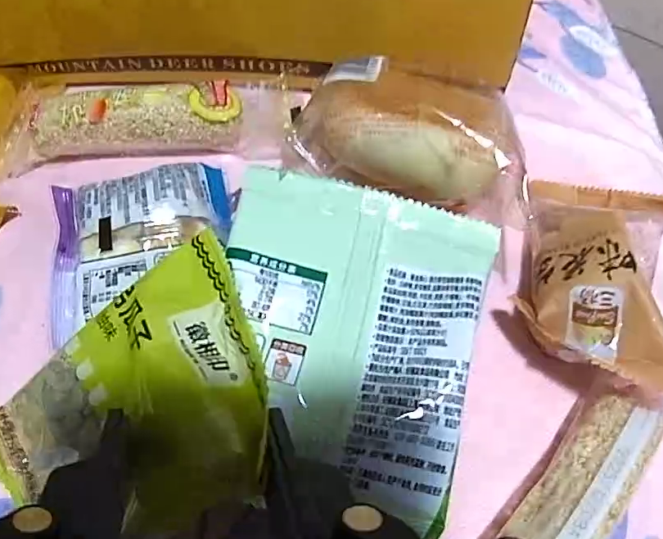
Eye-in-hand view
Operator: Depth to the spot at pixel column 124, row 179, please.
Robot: About 166 mm
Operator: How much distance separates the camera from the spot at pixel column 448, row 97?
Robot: About 176 mm
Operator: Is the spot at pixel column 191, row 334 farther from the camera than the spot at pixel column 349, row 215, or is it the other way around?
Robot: The spot at pixel column 349, row 215
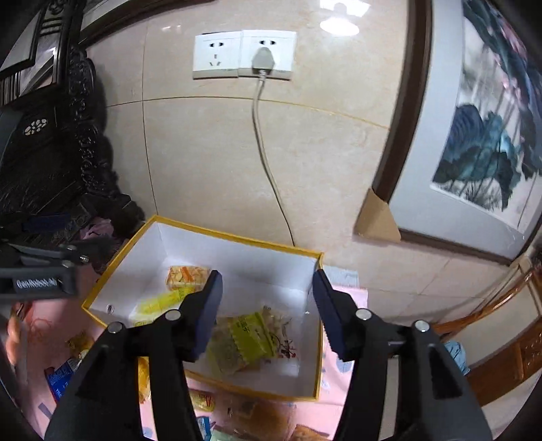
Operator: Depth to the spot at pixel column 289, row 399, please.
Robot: About 155 mm
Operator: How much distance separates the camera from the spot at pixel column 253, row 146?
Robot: About 350 mm
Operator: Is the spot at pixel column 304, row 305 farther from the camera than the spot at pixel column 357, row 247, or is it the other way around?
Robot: The spot at pixel column 357, row 247
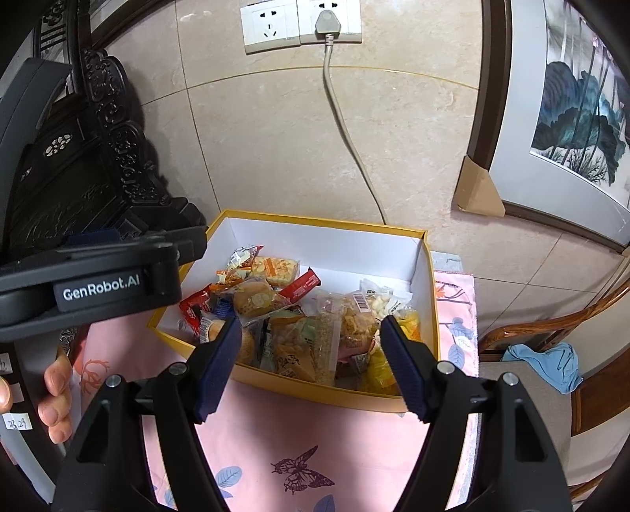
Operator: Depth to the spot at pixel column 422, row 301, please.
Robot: About 294 mm
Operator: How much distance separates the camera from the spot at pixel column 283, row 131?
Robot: About 355 mm
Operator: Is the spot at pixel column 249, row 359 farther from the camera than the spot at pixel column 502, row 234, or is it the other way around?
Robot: The spot at pixel column 502, row 234
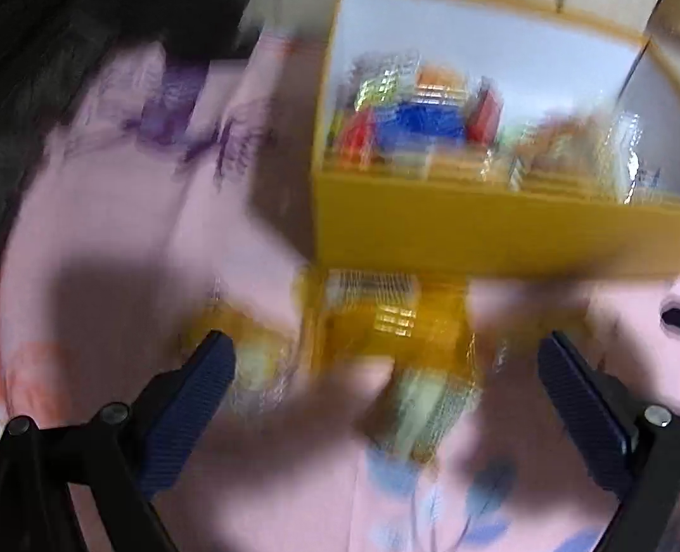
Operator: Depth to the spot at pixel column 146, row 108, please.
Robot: About 334 mm
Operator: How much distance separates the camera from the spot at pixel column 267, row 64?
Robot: About 370 mm
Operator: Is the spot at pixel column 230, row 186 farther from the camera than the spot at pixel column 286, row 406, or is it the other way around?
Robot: The spot at pixel column 230, row 186
